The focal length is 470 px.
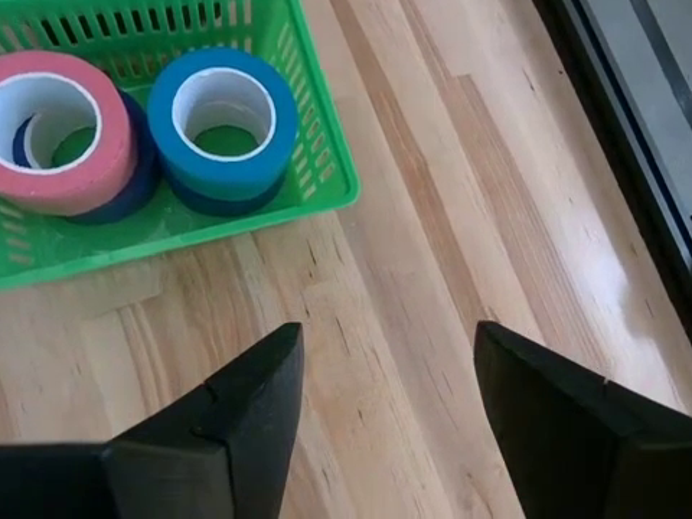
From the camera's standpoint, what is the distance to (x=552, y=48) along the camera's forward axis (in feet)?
1.002

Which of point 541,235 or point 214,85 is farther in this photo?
point 541,235

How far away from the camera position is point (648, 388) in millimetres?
270

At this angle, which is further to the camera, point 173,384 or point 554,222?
point 554,222

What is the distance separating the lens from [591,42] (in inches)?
11.65

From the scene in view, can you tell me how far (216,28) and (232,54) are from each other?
1.39 inches

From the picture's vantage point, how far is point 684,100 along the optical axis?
57.09 inches

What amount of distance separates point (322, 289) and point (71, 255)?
0.118m

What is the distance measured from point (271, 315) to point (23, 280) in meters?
0.105

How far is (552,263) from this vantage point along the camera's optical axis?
27.3 centimetres

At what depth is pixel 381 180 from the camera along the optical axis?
0.259 meters

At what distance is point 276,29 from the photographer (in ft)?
0.729

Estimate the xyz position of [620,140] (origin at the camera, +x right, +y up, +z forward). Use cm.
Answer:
(17.0, 7.4, 28.5)

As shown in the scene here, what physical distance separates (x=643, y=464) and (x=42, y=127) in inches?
9.36

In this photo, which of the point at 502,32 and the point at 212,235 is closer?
the point at 212,235

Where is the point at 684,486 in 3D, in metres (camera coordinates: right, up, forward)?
(0.036, -0.024, 0.048)

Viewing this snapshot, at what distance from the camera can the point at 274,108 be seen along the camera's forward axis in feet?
0.646

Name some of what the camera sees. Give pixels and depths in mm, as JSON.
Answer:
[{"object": "pink tape roll", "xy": [41, 130], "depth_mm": 202}, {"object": "blue tape roll", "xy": [221, 123], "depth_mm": 236}, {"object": "green bin", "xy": [313, 188], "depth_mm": 225}]
